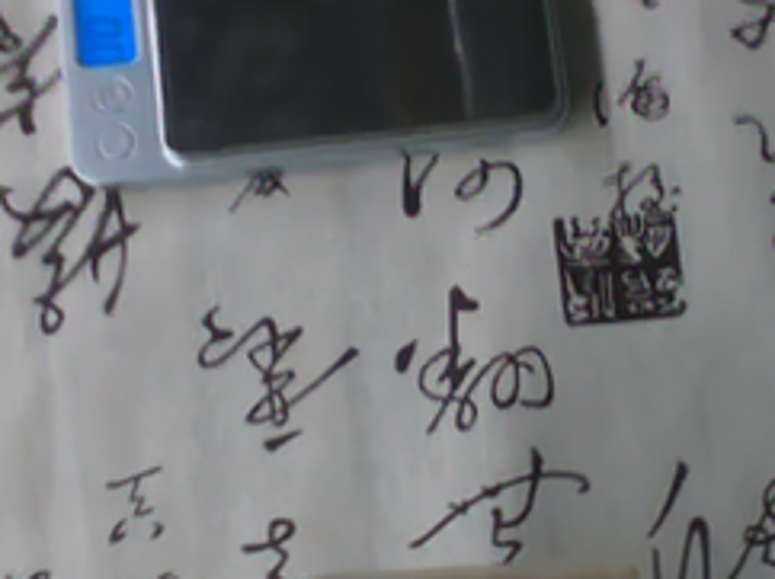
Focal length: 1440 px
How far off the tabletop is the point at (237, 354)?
0.000 m

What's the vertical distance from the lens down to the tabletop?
0.350 m

